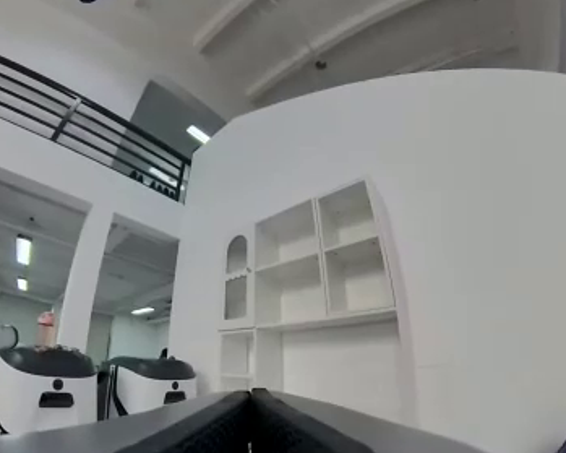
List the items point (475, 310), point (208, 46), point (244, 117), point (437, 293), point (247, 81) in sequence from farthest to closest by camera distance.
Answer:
1. point (247, 81)
2. point (208, 46)
3. point (244, 117)
4. point (437, 293)
5. point (475, 310)

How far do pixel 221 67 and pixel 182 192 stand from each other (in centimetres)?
328.0

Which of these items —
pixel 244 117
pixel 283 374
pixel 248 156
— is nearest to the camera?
pixel 283 374

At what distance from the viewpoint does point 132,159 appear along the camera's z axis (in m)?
2.62

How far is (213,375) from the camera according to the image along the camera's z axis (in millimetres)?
1460

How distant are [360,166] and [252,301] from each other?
101.9 centimetres

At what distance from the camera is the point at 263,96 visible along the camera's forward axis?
506.7 centimetres

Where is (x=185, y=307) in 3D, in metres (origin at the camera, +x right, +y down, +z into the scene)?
(-0.839, 0.692, 1.931)

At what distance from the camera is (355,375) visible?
1015 millimetres

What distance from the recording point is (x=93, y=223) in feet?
5.79

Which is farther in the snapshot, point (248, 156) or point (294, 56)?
point (294, 56)

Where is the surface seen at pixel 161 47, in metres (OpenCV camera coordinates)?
(-1.875, -3.046, 3.431)

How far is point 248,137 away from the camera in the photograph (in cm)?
239.8

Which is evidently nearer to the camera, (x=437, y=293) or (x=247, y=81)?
(x=437, y=293)

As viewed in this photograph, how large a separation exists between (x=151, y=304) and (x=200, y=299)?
398.6 cm

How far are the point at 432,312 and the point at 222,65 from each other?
5432mm

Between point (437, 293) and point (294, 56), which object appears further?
point (294, 56)

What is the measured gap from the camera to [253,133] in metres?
2.37

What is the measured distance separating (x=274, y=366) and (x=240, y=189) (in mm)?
1454

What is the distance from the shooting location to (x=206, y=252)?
6.722 feet

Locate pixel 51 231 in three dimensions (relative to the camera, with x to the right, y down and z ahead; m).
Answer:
(-2.979, -0.061, 2.390)

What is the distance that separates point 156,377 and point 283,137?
78.77 inches

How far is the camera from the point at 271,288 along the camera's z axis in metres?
1.39
